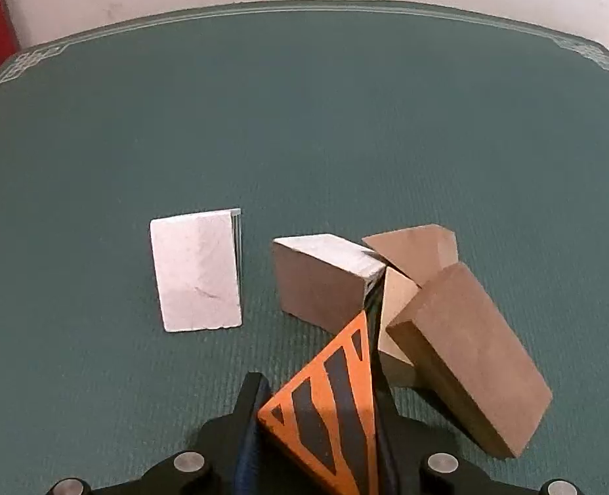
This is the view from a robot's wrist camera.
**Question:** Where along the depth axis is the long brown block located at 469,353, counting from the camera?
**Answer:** about 105 millimeters

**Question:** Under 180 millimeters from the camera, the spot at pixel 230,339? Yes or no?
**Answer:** yes

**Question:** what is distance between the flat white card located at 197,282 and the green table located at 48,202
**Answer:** about 123 millimeters

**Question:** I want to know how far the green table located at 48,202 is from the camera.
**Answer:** about 192 millimeters

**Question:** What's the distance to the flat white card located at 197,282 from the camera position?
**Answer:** about 139 millimeters

